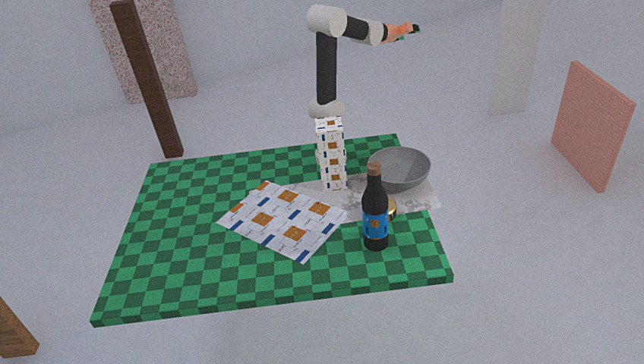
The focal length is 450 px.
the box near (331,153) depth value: 3.9 feet
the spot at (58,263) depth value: 8.0 feet
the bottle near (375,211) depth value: 3.3 feet
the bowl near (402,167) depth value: 4.3 feet
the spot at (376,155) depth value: 4.3 feet
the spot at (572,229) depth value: 7.5 feet
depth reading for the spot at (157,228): 4.0 feet
